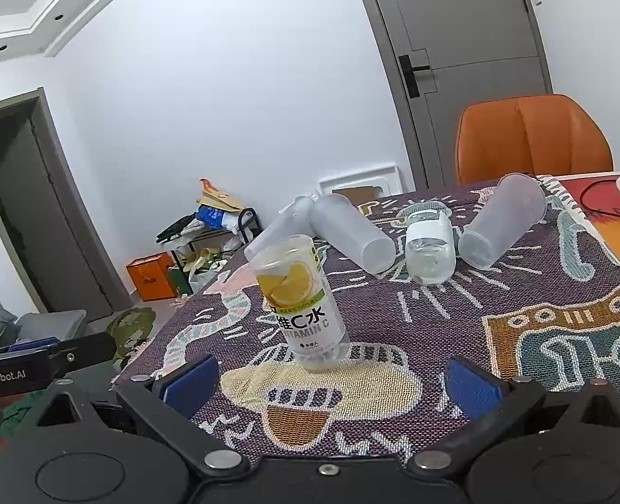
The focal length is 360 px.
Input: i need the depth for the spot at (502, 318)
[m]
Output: 0.313 m.
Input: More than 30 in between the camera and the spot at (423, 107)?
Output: Yes.
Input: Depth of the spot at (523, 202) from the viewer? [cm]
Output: 40.5 cm.
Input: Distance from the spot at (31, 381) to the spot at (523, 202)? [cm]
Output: 51.9 cm.
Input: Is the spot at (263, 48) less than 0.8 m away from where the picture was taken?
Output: No.
